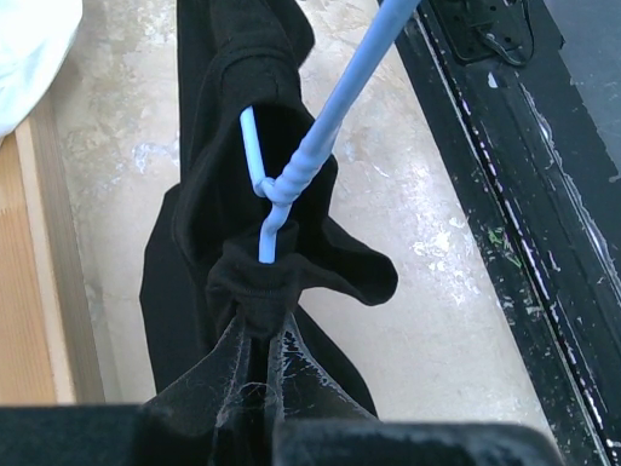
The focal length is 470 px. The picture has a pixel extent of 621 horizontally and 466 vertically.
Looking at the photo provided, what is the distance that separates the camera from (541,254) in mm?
438

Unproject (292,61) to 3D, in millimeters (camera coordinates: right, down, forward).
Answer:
(-6, -56, 156)

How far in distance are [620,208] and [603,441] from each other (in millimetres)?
207

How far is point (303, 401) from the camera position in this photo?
3.17 inches

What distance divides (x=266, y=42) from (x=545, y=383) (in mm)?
399

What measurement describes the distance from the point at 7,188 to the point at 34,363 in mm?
174

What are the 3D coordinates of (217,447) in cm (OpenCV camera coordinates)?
(-1.1, 2.5, 5.4)

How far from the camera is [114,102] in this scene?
1.584 ft

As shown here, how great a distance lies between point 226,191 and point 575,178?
0.413 metres

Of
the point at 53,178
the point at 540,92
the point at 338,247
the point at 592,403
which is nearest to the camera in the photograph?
the point at 338,247

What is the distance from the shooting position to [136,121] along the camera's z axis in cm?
47.7

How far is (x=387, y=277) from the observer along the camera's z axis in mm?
211

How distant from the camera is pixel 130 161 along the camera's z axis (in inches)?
18.28

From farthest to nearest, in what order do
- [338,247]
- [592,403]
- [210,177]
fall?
[592,403], [338,247], [210,177]

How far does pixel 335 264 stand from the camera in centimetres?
20.1

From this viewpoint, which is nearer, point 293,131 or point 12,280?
point 293,131

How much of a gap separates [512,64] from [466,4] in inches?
3.23

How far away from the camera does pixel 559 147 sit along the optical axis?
0.462 metres

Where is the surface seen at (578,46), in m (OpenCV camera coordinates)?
(0.276, -0.192, 0.497)

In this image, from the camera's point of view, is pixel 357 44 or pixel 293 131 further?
pixel 357 44

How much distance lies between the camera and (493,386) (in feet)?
1.339

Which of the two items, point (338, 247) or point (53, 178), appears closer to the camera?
point (338, 247)

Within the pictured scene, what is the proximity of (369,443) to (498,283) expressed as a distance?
0.453m
